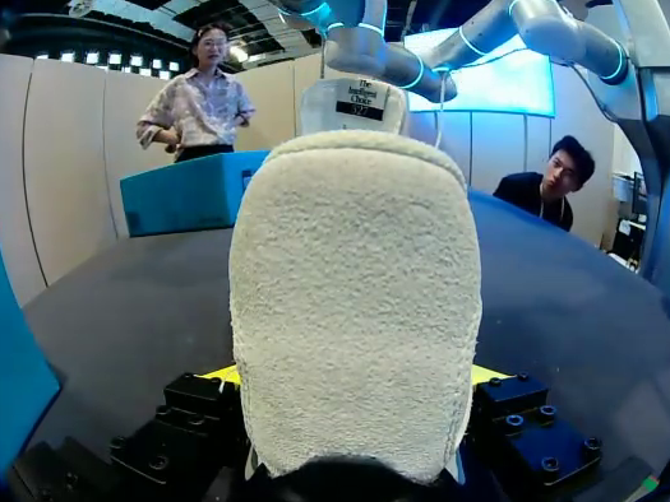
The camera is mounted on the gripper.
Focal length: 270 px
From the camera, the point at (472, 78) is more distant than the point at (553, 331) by 1167 mm.
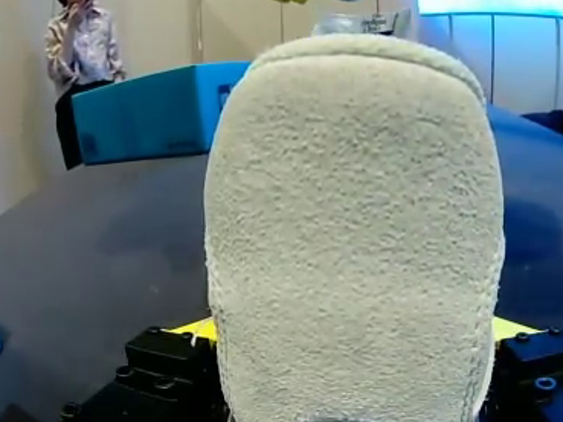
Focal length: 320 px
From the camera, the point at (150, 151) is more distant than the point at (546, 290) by 387 mm.
